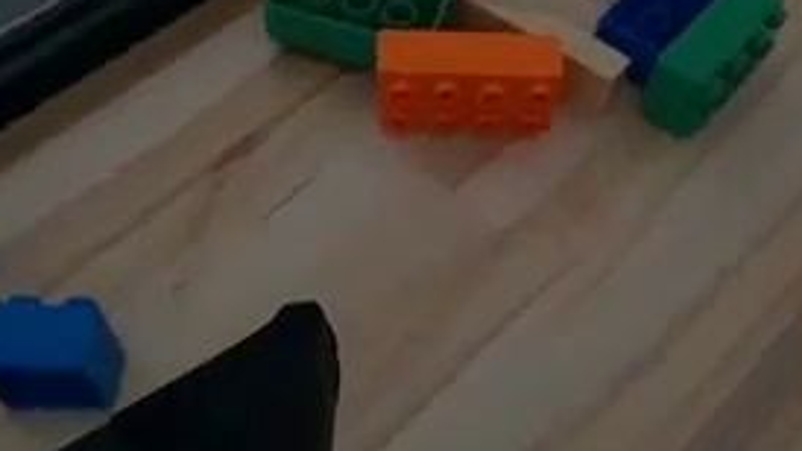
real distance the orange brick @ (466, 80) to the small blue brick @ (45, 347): 15.4 cm.
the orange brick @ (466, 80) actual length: 6.4 cm.
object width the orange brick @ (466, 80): 3.5 cm.
